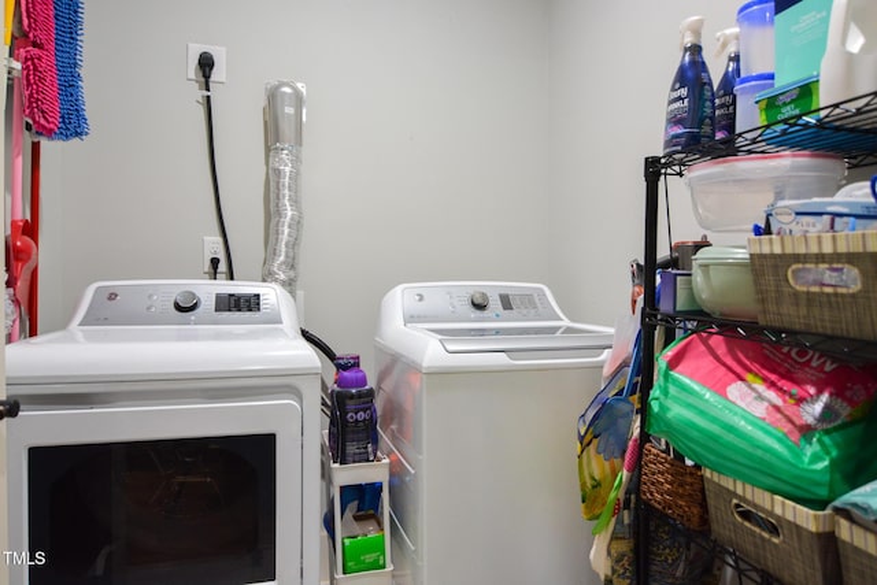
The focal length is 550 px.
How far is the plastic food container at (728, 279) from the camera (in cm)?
96.3
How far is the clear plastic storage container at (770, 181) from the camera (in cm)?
103.0
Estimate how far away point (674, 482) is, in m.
1.033
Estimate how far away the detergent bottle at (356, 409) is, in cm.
140.3
